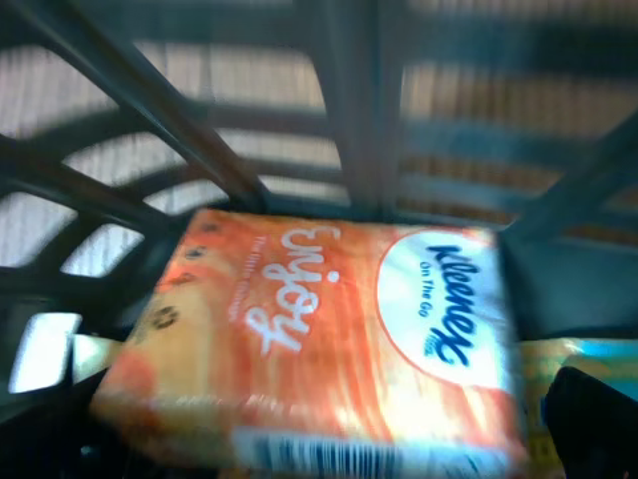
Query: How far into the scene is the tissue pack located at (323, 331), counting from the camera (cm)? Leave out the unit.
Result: 7.7
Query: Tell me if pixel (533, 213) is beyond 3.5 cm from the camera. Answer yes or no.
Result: Yes.
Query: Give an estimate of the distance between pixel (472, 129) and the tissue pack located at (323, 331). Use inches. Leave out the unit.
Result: 1.7
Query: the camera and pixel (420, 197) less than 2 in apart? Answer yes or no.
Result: No.
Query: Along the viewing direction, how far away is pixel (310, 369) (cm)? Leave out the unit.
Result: 7.3
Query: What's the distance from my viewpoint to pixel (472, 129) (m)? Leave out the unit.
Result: 0.056
